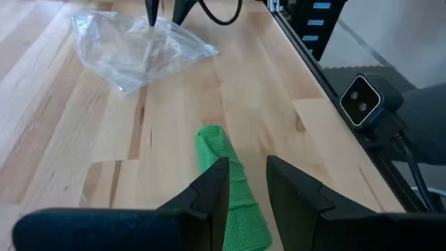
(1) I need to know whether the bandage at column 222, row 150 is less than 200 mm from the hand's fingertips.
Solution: Yep.
